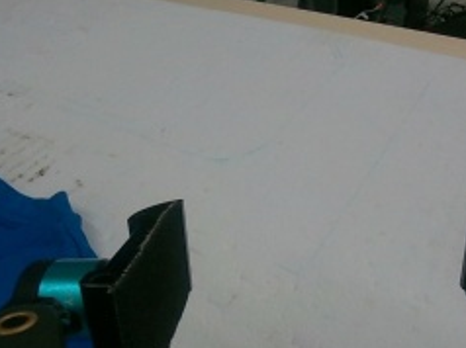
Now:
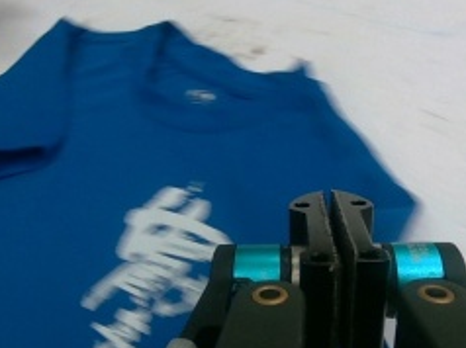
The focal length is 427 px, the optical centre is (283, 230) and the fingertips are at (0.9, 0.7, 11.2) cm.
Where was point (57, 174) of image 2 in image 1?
out of view
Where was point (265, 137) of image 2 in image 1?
[7, 275]
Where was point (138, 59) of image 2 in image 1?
out of view
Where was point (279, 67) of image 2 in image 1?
[54, 191]
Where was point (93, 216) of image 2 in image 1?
out of view
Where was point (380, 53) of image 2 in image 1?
[159, 179]
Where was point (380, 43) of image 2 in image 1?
[162, 168]
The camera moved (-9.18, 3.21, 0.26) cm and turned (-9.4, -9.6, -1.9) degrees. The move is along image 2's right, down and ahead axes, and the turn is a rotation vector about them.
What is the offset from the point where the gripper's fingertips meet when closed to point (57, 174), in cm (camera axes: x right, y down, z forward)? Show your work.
Match in image 1: out of view, so can't triangulate
Depth ≈ 25.1 cm
Right of the camera = (x − centre x) × depth / focal length = (57 − 283) × 25.1 / 427 = -13.3 cm
Down from the camera = (y − centre y) × depth / focal length = (174 − 230) × 25.1 / 427 = -3.3 cm
From the fingertips = (right, down, depth) − fingertips = (-13.3, -3.3, 25.1) − (0.9, 0.7, 11.2) = (-14.2, -4.0, 13.9) cm
Is that point where the fingertips would close? no
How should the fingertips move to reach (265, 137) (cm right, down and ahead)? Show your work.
Match in image 1: (7, 275)
Lens distortion: small
Corrected for the turn = (7, 275) rotated by (9.4, 9.6, 1.9) degrees = (100, 197)
Disparity in x = 100 − 265 = -165 px
Pixels from centre = 100 − 283 = -183 px
Depth = (focal length × move right − pixels from centre × move ahead) / disparity = (427 × (-9.18) − (-183) × 0.26) / (-165) = (-3919.86 − (-47.58)) / (-165) = -3872.28 / (-165) = 23.5 cm
Right of the camera = (x − centre x) × depth / focal length = (265 − 283) × 23.5 / 427 = -1.0 cm
Down from the camera = (y − centre y) × depth / focal length = (137 − 230) × 23.5 / 427 = -5.1 cm
From the fingertips = (right, down, depth) − fingertips = (-1.0, -5.1, 23.5) − (0.9, 0.7, 11.2) = (-1.9, -5.8, 12.3) cm
Is that point where the fingertips would close? no
